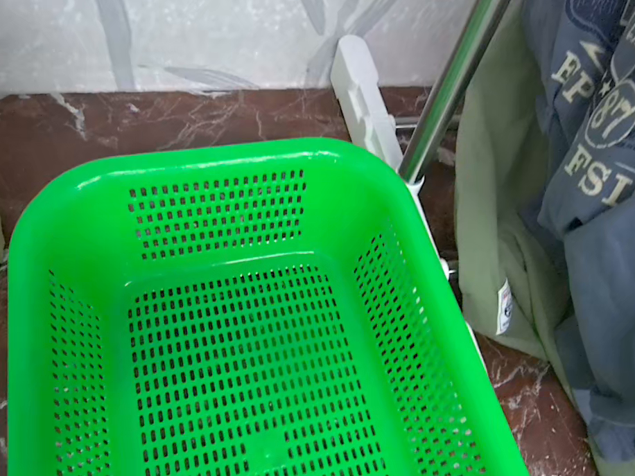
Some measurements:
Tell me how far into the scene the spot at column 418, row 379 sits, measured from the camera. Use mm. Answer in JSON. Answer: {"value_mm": 321}
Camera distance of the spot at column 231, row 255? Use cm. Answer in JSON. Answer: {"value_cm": 39.7}
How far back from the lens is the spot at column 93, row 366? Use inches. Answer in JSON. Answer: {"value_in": 12.3}
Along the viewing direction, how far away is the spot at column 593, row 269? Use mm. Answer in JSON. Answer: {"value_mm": 294}
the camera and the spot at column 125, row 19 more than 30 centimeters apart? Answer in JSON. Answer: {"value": true}
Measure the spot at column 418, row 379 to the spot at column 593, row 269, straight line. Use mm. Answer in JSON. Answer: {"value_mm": 130}
